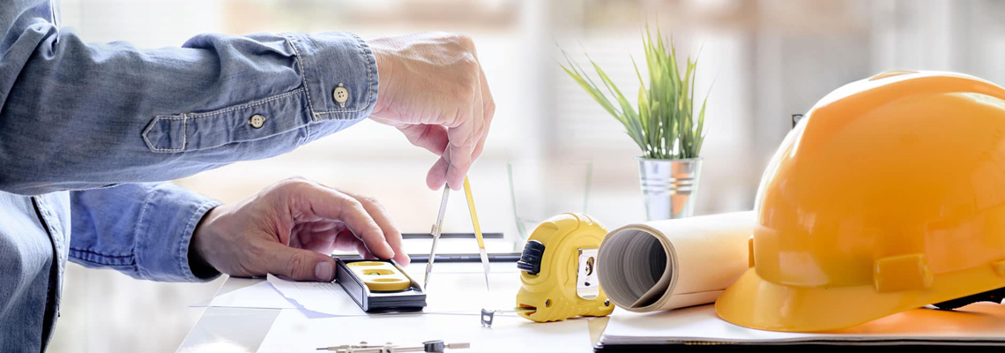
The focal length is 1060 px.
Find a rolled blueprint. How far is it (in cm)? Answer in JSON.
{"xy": [673, 261], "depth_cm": 69.2}
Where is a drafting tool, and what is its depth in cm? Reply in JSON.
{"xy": [478, 230], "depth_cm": 88.6}
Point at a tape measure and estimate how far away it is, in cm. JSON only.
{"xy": [562, 271], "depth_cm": 72.1}
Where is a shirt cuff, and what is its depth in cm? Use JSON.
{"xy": [170, 233], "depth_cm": 92.5}
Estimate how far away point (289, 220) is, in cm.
89.4
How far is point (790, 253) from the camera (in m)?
0.65
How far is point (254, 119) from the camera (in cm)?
71.3
